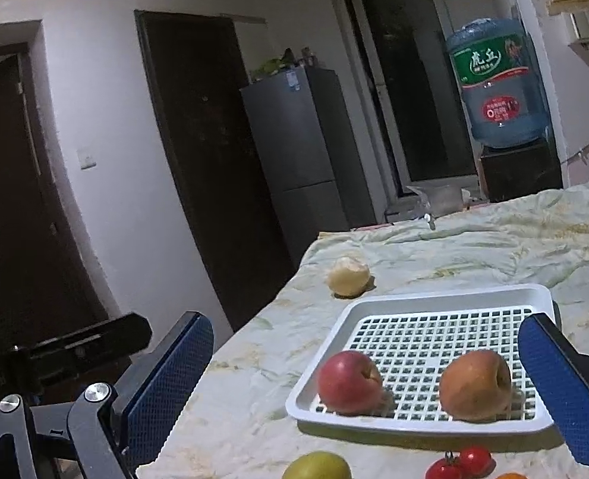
Input: So how far away from us is the surface at [539, 175] in this picture?
Output: About 34.0 inches.
Input: Compute the depth of the fridge near [306, 146] in camera coordinates.
Output: About 87.8 inches.
Input: Is the surface at [123, 27] at less than 25 inches from the camera? Write 1 for yes and 0 for no.
Output: 0
Input: the white slatted tray near [538, 300] vs the peeled pale fruit near [347, 275], which is further away
Output: The peeled pale fruit.
Input: does the camera sit more than 7 inches from the red apple near [350, 382]
Write 1 for yes and 0 for no.
Output: 1
Input: How far off is the orange-toned apple near [475, 385] from whoever took this picture?
Output: About 11.3 inches.
Input: Find the real distance, not the image one, between the white slatted tray near [538, 300] and the fridge near [306, 146].
Output: About 76.7 inches.
